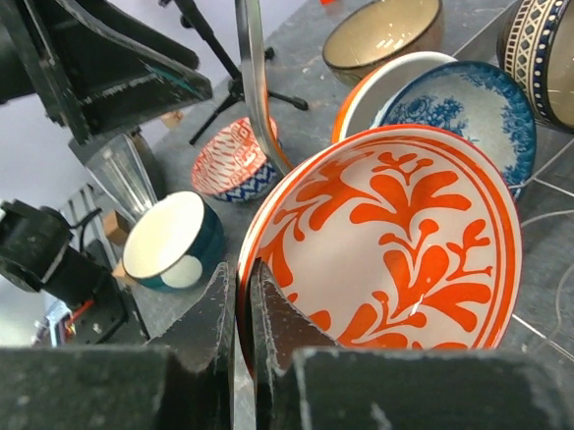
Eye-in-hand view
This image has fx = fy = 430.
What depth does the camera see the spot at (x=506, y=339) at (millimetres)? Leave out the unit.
281
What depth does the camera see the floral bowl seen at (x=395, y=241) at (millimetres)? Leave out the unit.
186
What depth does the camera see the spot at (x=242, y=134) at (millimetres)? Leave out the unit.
519
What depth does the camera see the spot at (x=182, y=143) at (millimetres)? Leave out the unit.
681
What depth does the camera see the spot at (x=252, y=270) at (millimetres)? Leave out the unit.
130
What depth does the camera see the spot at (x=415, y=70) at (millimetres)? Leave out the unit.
269
